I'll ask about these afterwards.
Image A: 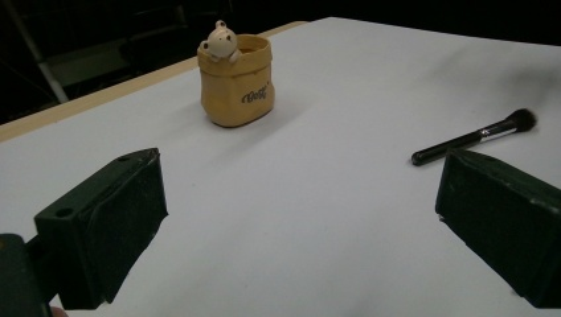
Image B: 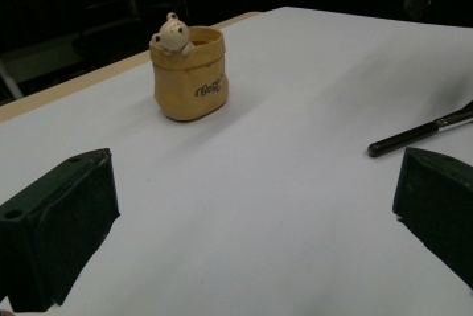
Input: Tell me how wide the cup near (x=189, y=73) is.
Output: Roughly 7.1 cm.
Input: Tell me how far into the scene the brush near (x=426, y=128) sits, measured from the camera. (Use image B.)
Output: I'd say 25.9 cm.
